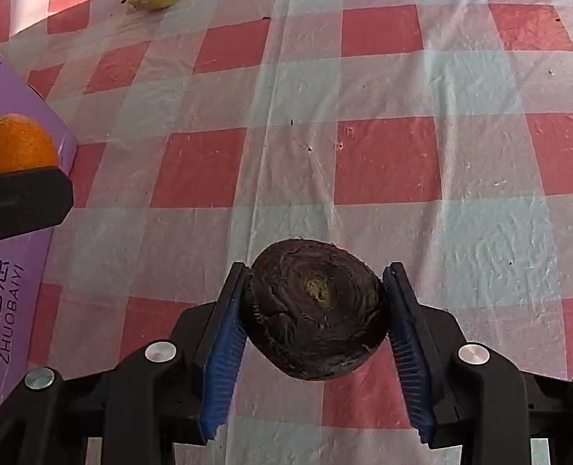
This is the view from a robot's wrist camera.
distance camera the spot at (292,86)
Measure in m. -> About 0.258 m.
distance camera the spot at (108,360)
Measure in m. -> About 0.212 m.
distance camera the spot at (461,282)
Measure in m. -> About 0.182 m.
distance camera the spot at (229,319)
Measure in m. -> About 0.098 m.
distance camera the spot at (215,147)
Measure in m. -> About 0.252 m.
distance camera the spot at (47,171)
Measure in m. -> About 0.110 m.
